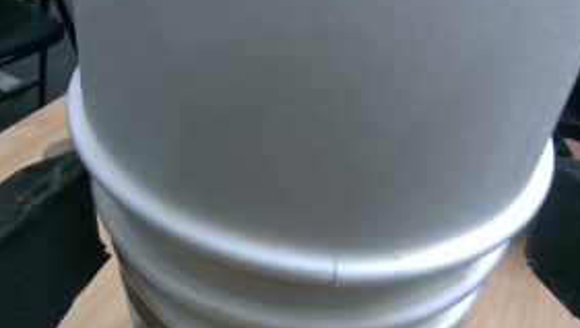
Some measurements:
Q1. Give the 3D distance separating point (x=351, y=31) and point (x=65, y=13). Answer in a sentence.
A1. The actual distance between point (x=351, y=31) and point (x=65, y=13) is close to 134.7 cm.

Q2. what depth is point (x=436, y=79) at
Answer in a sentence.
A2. In this image, the depth of point (x=436, y=79) is roughly 4.3 cm.

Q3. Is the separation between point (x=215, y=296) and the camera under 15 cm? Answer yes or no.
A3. Yes

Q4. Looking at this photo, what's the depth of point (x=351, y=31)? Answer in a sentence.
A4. Looking through the camera, point (x=351, y=31) is about 4.0 cm away.

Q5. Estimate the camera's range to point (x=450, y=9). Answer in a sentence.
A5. Measured from the camera, point (x=450, y=9) is 3.9 cm away.

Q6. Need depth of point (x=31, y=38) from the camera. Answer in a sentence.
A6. Point (x=31, y=38) has a depth from the camera of 99.5 cm.

